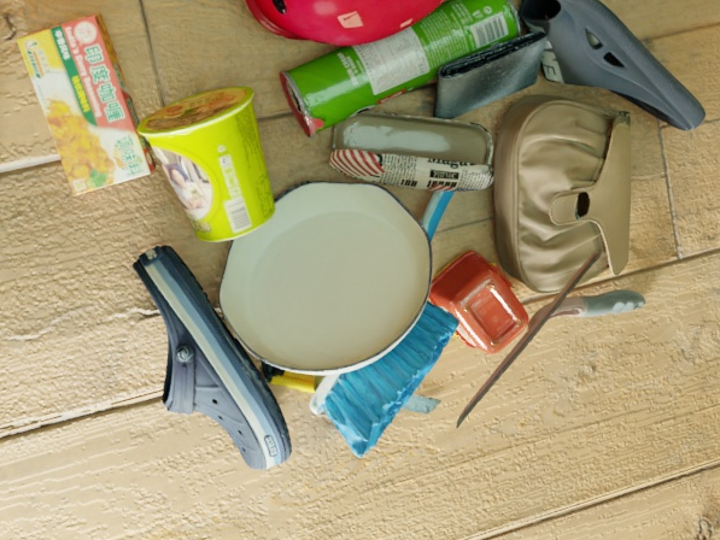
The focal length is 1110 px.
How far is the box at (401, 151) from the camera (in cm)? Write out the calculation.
Edge pixels: (331, 142), (493, 161)
True size parallel to the image plane ~ 16.0 cm
Size in the image = sqrt((493 - 331)**2 + (161 - 142)**2) = 163 px
Distance from the camera = focal length * true size / size in the image = 1110 * 16.0 / 163 = 109.0 cm
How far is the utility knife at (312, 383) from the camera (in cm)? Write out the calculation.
Edge pixels: (265, 376), (435, 408)
True size parallel to the image plane ~ 17.9 cm
Size in the image = sqrt((435 - 265)**2 + (408 - 376)**2) = 173 px
Distance from the camera = focal length * true size / size in the image = 1110 * 17.9 / 173 = 114.8 cm
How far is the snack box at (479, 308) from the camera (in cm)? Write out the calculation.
Edge pixels: (447, 264), (512, 341)
True size parallel to the image plane ~ 10.4 cm
Size in the image = sqrt((512 - 447)**2 + (341 - 264)**2) = 101 px
Distance from the camera = focal length * true size / size in the image = 1110 * 10.4 / 101 = 114.3 cm
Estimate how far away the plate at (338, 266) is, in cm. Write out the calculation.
Edge pixels: (220, 281), (431, 281)
True size parallel to the image plane ~ 20.1 cm
Size in the image = 431 - 220 = 211 px
Distance from the camera = focal length * true size / size in the image = 1110 * 20.1 / 211 = 105.7 cm
